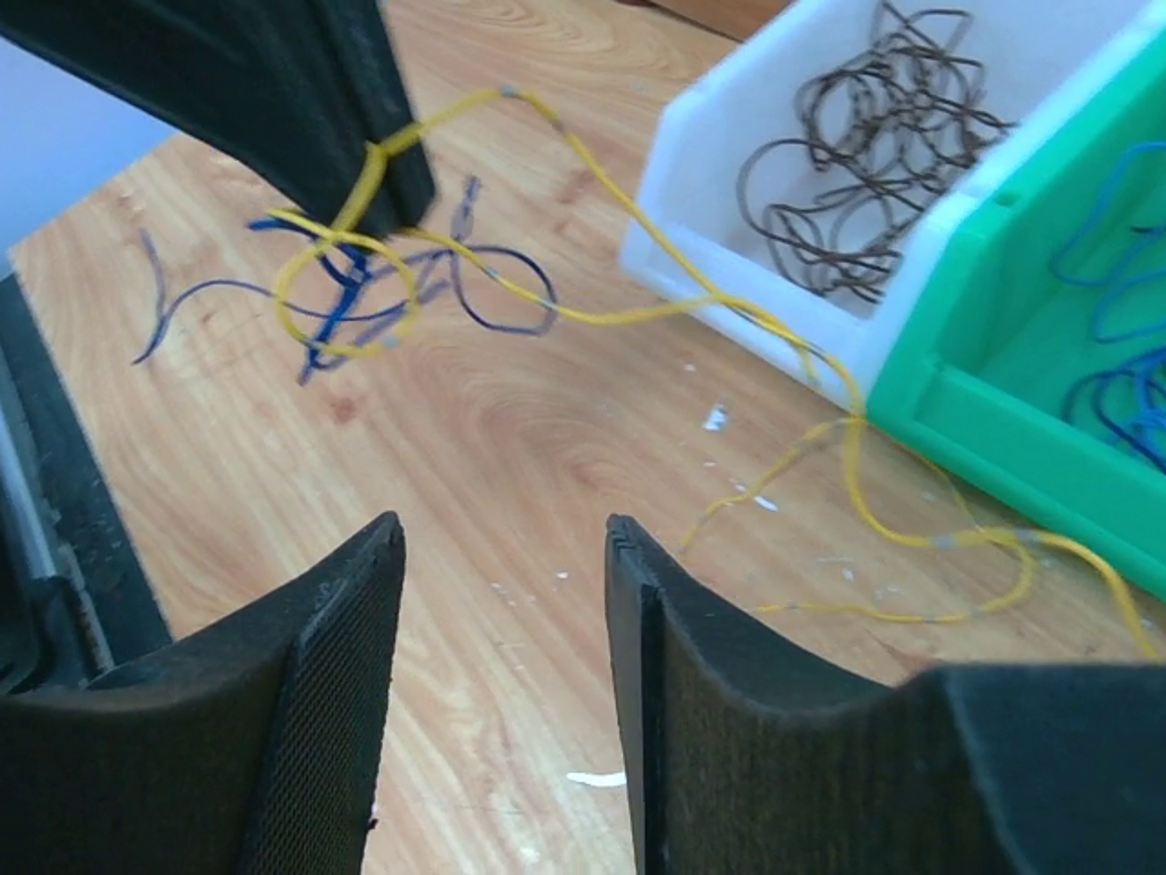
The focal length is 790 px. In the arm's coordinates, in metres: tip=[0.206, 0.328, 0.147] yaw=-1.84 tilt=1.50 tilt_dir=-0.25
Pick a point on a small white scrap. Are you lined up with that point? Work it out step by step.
Small white scrap: pixel (585, 779)
Spot straight below the gripper: (633, 730)
Offset right in the image: about -0.017 m
Offset up in the image: about -0.014 m
Image right, in the arm's axes = (cos(yaw), sin(yaw)) = (cos(-1.84), sin(-1.84)) = (-0.266, -0.964)
Image up, in the arm's axes = (-sin(yaw), cos(yaw)) = (0.964, -0.266)
Move = offset right * image right + offset up * image up = -0.017 * (-0.266, -0.964) + (-0.014) * (0.964, -0.266) = (-0.009, 0.020) m
Goal = tip + move = (0.206, 0.328) + (-0.009, 0.020) = (0.197, 0.348) m
Length of the move = sqrt((-0.009)^2 + 0.020^2) = 0.022 m
Lined up (within 0.02 m)? 0.022 >= 0.02, so no
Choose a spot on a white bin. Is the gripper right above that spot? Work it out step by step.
White bin: pixel (1052, 46)
Spot straight below the gripper: (633, 730)
Offset right in the image: about 0.189 m
Offset up in the image: about 0.224 m
Image right, in the arm's axes = (cos(yaw), sin(yaw)) = (cos(-1.84), sin(-1.84)) = (-0.266, -0.964)
Image up, in the arm's axes = (-sin(yaw), cos(yaw)) = (0.964, -0.266)
Move = offset right * image right + offset up * image up = 0.189 * (-0.266, -0.964) + 0.224 * (0.964, -0.266) = (0.166, -0.242) m
Goal = tip + move = (0.206, 0.328) + (0.166, -0.242) = (0.372, 0.086) m
Length of the move = sqrt(0.166^2 + (-0.242)^2) = 0.293 m
Lined up (within 0.02 m)? 0.293 >= 0.02, so no
